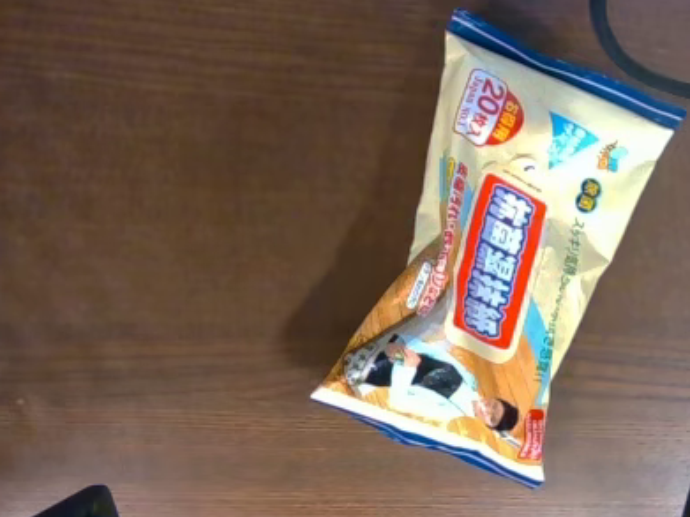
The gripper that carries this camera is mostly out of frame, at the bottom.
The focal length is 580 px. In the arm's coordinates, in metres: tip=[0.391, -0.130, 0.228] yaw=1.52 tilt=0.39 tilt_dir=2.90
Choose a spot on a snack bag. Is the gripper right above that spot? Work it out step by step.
Snack bag: at (551, 136)
Spot straight below the gripper: (374, 351)
Gap right in the image ~ 0.092 m
Gap up in the image ~ 0.112 m
Image right, in the arm's axes = (cos(yaw), sin(yaw)) = (cos(1.52), sin(1.52)) = (0.051, 0.999)
Image up, in the arm's axes = (-sin(yaw), cos(yaw)) = (-0.999, 0.051)
Move = gap right * image right + gap up * image up = 0.092 * (0.051, 0.999) + 0.112 * (-0.999, 0.051) = (-0.107, 0.098) m
Target = tip + move = (0.391, -0.130) + (-0.107, 0.098) = (0.284, -0.032) m
Distance to move = sqrt((-0.107)**2 + 0.098**2) = 0.145 m
Lined up (within 0.02 m)? 0.145 >= 0.02, so no
